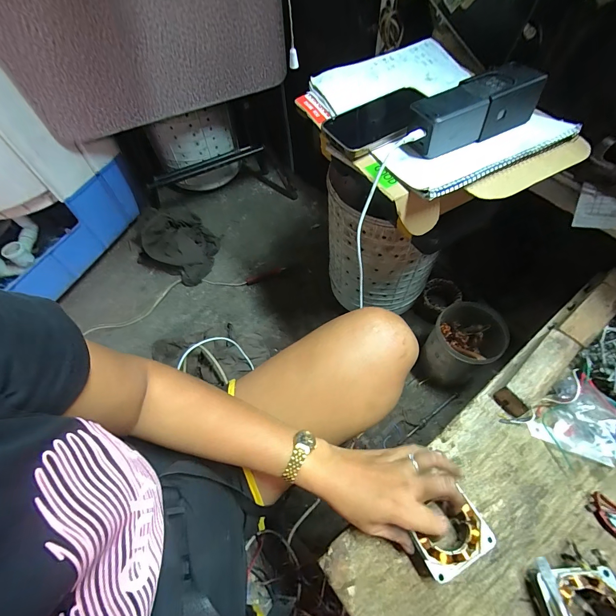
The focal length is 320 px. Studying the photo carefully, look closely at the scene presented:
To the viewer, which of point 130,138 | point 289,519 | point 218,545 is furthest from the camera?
point 130,138

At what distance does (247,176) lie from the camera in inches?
45.59

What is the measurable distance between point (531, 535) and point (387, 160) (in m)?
0.459

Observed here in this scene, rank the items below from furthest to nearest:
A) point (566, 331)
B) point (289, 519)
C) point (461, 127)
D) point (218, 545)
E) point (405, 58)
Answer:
1. point (289, 519)
2. point (405, 58)
3. point (566, 331)
4. point (461, 127)
5. point (218, 545)

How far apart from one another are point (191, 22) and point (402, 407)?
3.015ft

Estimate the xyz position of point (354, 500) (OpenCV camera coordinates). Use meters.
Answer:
(0.046, 0.193, 0.321)

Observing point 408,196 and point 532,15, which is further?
point 532,15

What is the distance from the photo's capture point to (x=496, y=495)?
37.4 cm

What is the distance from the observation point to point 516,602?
32.7cm

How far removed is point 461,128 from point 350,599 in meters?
0.540

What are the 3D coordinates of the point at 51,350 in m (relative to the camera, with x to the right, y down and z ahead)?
(-0.171, 0.029, 0.212)

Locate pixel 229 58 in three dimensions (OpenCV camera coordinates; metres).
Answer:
(-0.176, -0.560, 0.718)

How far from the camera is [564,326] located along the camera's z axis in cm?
43.8

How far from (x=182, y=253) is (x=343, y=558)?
817mm

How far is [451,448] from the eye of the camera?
0.401 m

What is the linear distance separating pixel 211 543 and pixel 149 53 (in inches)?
33.87

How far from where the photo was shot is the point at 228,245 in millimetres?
1021

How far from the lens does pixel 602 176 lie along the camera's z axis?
47.1 cm

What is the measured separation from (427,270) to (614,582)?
50.9 centimetres

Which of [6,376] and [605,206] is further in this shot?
[605,206]

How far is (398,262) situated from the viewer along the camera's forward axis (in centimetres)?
61.3

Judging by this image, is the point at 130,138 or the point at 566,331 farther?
the point at 130,138

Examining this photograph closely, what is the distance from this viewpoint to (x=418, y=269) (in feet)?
2.128
